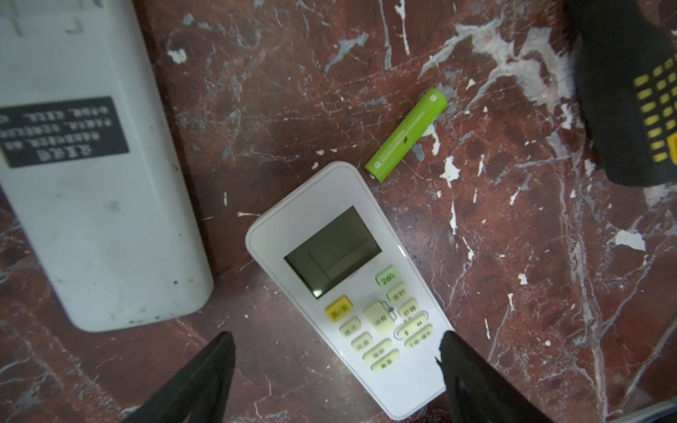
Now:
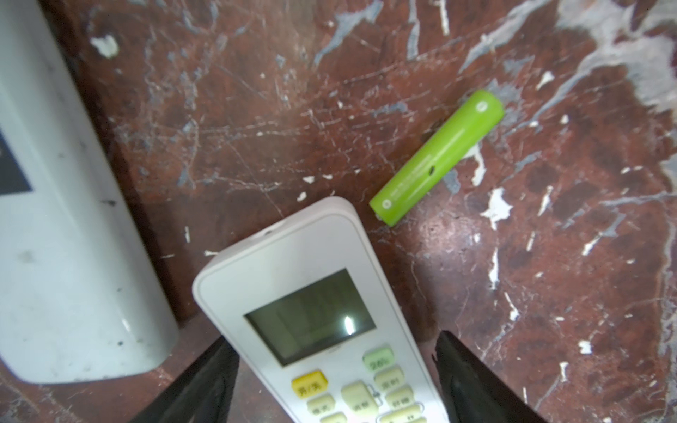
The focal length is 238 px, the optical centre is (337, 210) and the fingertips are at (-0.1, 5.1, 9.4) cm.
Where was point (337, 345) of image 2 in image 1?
[355, 271]
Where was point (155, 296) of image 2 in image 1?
[200, 248]
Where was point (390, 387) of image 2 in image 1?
[400, 298]
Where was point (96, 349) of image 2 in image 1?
[153, 290]
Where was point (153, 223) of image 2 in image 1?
[199, 190]
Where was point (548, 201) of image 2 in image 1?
[483, 165]
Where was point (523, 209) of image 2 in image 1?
[467, 172]
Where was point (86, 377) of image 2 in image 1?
[140, 319]
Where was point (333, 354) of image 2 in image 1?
[353, 279]
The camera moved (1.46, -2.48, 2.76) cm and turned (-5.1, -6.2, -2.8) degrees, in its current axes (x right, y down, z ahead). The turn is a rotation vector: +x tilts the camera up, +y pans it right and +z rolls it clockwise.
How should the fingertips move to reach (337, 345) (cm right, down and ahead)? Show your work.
Same point in image 1: (355, 271)
Lens distortion: small
Without the rotation = (355, 271) rotated by (5.1, 6.2, 2.8) degrees = (378, 251)
Shift in y = 251 - 345 = -94 px
Pixels from centre = 251 - 210 = 41 px
Depth = (focal length * move down - pixels from centre * move ahead) / shift = (238 * (-2.48) - 41 * 2.76) / (-94) = (-590.24 - 113.16) / (-94) = -703.4 / (-94) = 7.5 cm
Right of the camera ~ 0.0 cm
Down from the camera ~ 4.0 cm
Offset = (right, down, depth) - fingertips = (0.0, 4.0, 7.5) - (-0.1, 5.1, 9.4) = (0.1, -1.1, -1.9) cm
Is that point where the fingertips would close? no
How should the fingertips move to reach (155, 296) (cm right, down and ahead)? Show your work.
Same point in image 1: (200, 248)
Lens distortion: small
Without the rotation = (200, 248) rotated by (5.1, 6.2, 2.8) degrees = (232, 219)
Shift in x = 232 - 155 = 77 px
Pixels from centre = 232 - 337 = -105 px
Depth = (focal length * move right - pixels from centre * move ahead) / shift = (238 * 1.46 - (-105) * 2.76) / 77 = (347.48 - (-289.8)) / 77 = 637.28 / 77 = 8.3 cm
Right of the camera ~ -6.3 cm
Down from the camera ~ 2.8 cm
Offset = (right, down, depth) - fingertips = (-6.3, 2.8, 8.3) - (-0.1, 5.1, 9.4) = (-6.2, -2.3, -1.1) cm
Is that point where the fingertips would close? no
